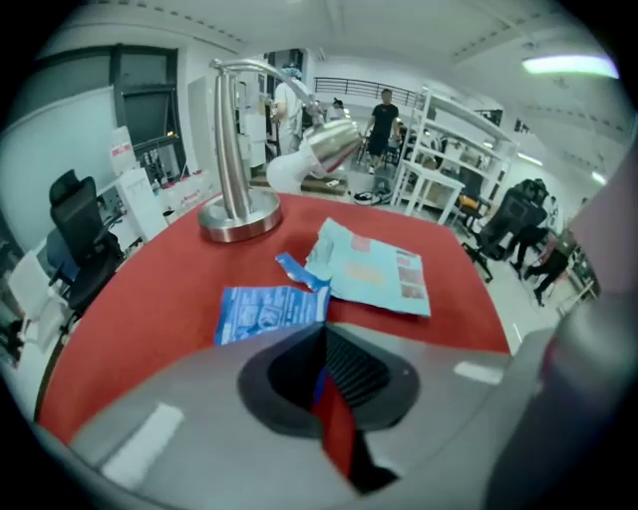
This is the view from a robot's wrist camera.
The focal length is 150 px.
The estimated depth of pixel <401, 286> from the camera is 0.158 meters.
In the depth comparison of the blue wrapper at <264, 311> and the torn blue strip at <294, 266>, the closer one is the blue wrapper.
Looking through the camera, the larger light blue packet at <375, 275> is about 0.167 meters away.
Looking through the camera, the silver desk lamp at <239, 198> is about 0.211 meters away.
Relative to the camera, pixel <380, 201> is deeper than pixel <223, 175> by 2.054 meters.
The distance from the camera to pixel <452, 223> comes out to 2.080 meters.
